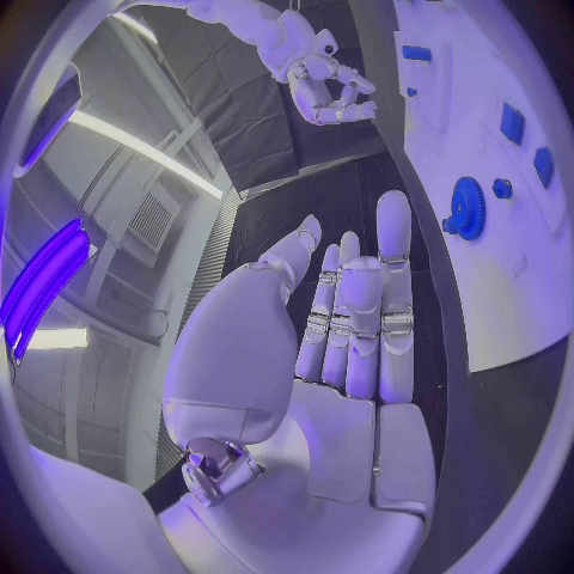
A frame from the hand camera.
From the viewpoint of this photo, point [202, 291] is 133.4 centimetres away.
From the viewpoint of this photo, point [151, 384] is 126.1 centimetres away.
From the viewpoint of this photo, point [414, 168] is 24.8 centimetres away.
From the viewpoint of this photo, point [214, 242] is 152.6 centimetres away.
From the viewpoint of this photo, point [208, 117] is 88.5 centimetres away.
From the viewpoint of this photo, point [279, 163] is 117.0 centimetres away.
